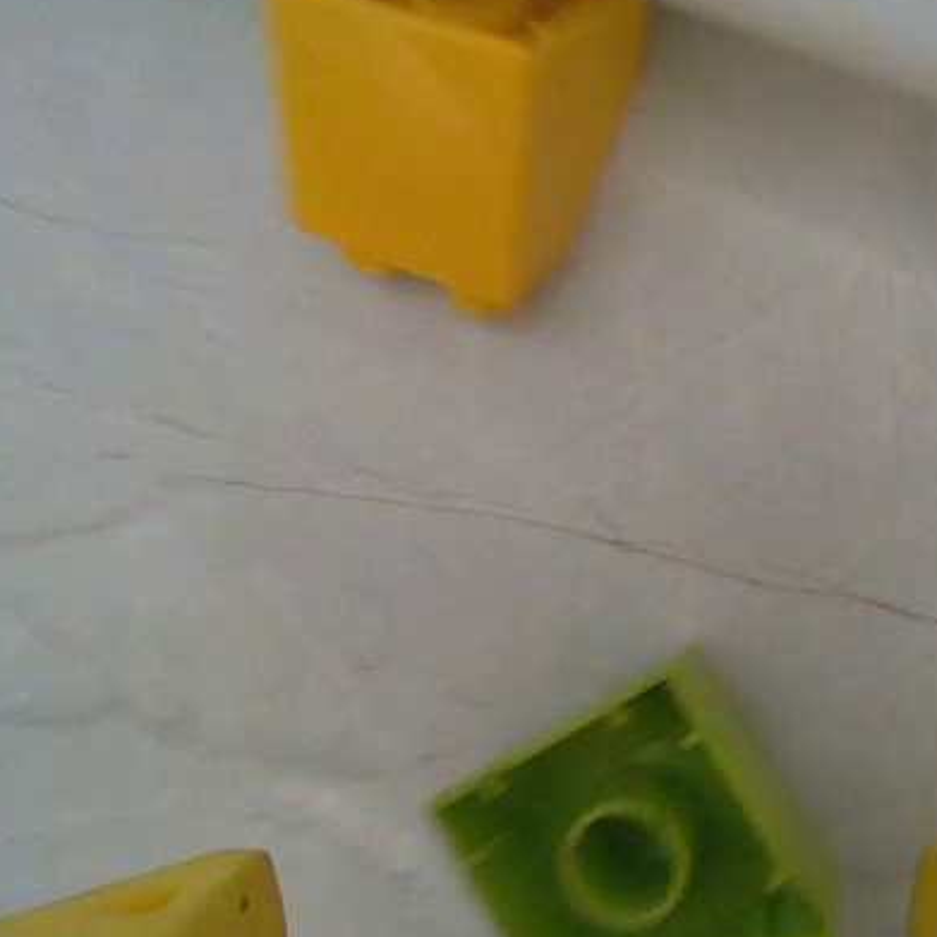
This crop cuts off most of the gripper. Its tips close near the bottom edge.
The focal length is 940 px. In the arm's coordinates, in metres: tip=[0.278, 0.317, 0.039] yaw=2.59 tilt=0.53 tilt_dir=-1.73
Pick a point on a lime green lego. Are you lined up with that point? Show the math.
Lime green lego: pixel (638, 856)
Going straight down, the gripper lands at: (606, 877)
Error right in the picture ≈ 0.002 m
Error up in the picture ≈ 0.000 m
Picture right, in the arm's axes = (cos(yaw), sin(yaw)) = (cos(2.59), sin(2.59)) = (-0.852, 0.524)
Picture up, in the arm's axes = (-sin(yaw), cos(yaw)) = (-0.524, -0.852)
Move = error right * picture right + error up * picture up = 0.002 * (-0.852, 0.524) + 0.000 * (-0.524, -0.852) = (-0.002, 0.001) m
Goal = tip + move = (0.278, 0.317) + (-0.002, 0.001) = (0.276, 0.318) m
Length of the move = sqrt((-0.002)^2 + 0.001^2) = 0.002 m
Lined up (within 0.02 m)? 0.002 < 0.02, so yes
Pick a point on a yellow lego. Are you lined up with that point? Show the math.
Yellow lego: pixel (451, 121)
Going straight down, the gripper lands at: (606, 877)
Error right in the picture ≈ -0.013 m
Error up in the picture ≈ 0.078 m
Picture right, in the arm's axes = (cos(yaw), sin(yaw)) = (cos(2.59), sin(2.59)) = (-0.852, 0.524)
Picture up, in the arm's axes = (-sin(yaw), cos(yaw)) = (-0.524, -0.852)
Move = error right * picture right + error up * picture up = -0.013 * (-0.852, 0.524) + 0.078 * (-0.524, -0.852) = (-0.030, -0.073) m
Goal = tip + move = (0.278, 0.317) + (-0.030, -0.073) = (0.248, 0.244) m
Length of the move = sqrt((-0.030)^2 + (-0.073)^2) = 0.079 m
Lined up (within 0.02 m)? 0.079 >= 0.02, so no
